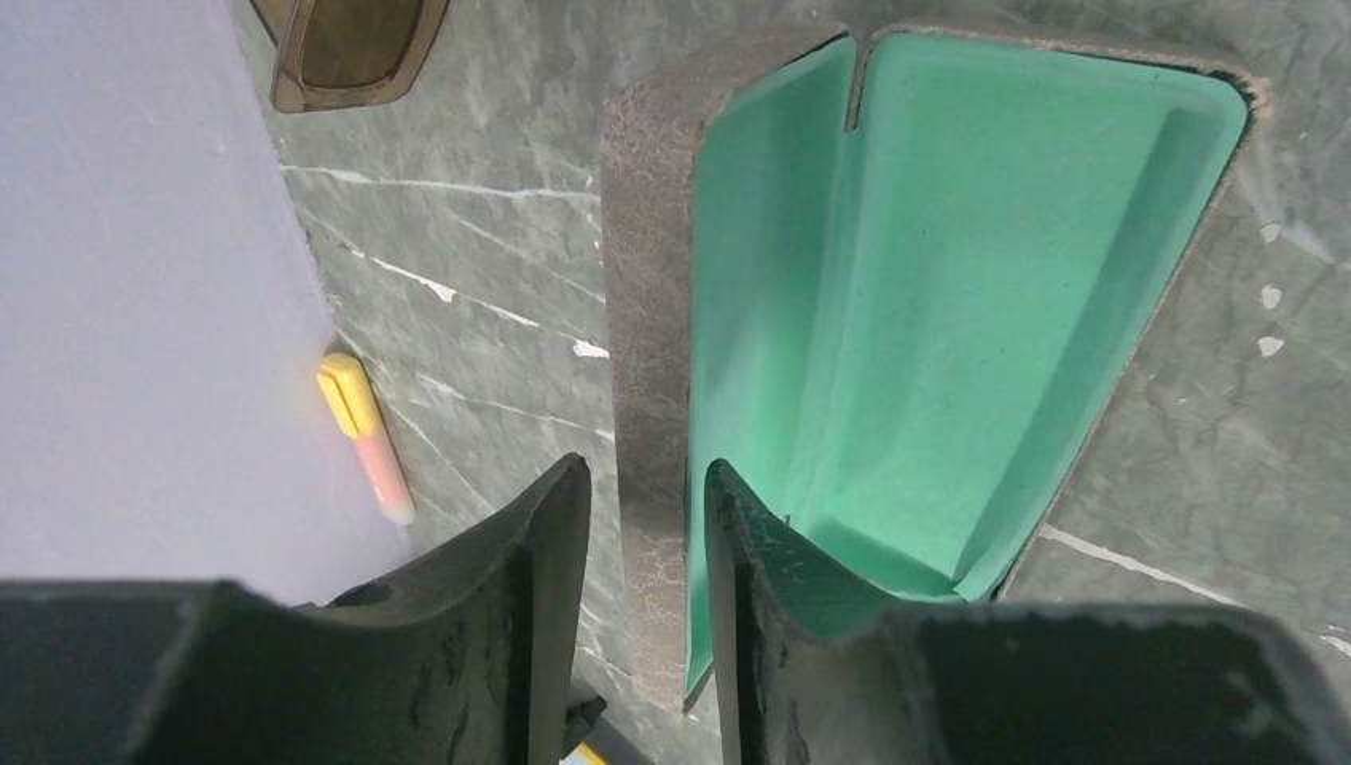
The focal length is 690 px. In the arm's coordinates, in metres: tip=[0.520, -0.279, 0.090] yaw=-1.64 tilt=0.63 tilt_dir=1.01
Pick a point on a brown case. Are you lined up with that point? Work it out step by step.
Brown case: pixel (956, 287)
Going straight down, the gripper lands at: (645, 467)
Offset right in the picture ≈ 0.042 m
Offset up in the picture ≈ 0.026 m
Picture right, in the arm's axes = (cos(yaw), sin(yaw)) = (cos(-1.64), sin(-1.64)) = (-0.069, -0.998)
Picture up, in the arm's axes = (-sin(yaw), cos(yaw)) = (0.998, -0.069)
Move = offset right × picture right + offset up × picture up = 0.042 × (-0.069, -0.998) + 0.026 × (0.998, -0.069) = (0.023, -0.044) m
Goal = tip + move = (0.520, -0.279) + (0.023, -0.044) = (0.543, -0.323) m
Length of the move = √(0.023² + (-0.044)²) = 0.050 m
Lined up (within 0.02 m)? 0.050 ≥ 0.02, so no
